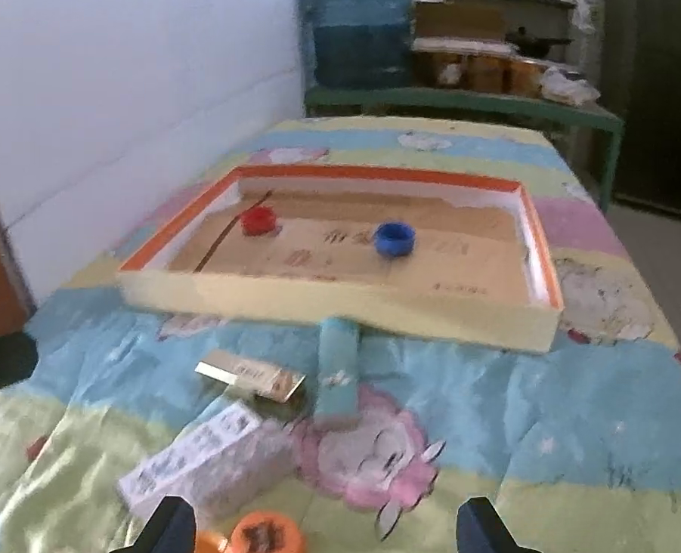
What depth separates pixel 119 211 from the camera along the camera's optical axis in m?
0.461

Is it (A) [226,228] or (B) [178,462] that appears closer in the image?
(B) [178,462]

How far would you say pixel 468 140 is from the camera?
0.699 meters

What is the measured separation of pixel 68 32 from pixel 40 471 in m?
0.387

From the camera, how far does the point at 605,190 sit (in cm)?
109.6

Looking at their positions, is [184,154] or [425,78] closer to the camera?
[184,154]

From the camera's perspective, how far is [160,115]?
1.727 ft

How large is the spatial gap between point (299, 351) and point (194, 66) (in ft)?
1.666

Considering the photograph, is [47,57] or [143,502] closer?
[143,502]

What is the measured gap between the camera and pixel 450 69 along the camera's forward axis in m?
1.109

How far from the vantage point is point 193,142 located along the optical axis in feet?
1.999

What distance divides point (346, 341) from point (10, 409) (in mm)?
222

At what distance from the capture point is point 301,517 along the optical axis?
0.179 metres

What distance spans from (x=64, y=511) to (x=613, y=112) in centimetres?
231.9

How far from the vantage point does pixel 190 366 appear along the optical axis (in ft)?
0.872

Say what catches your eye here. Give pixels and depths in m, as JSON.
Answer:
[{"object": "white box", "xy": [201, 461], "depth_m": 0.194}, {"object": "teal tube", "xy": [338, 372], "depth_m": 0.242}, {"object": "shallow tray", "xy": [541, 247], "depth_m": 0.323}, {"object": "gold box", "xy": [249, 376], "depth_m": 0.235}]

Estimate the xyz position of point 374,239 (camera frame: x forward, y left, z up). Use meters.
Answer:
(0.366, -0.026, 0.029)

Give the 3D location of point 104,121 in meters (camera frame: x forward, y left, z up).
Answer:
(0.423, 0.237, 0.173)
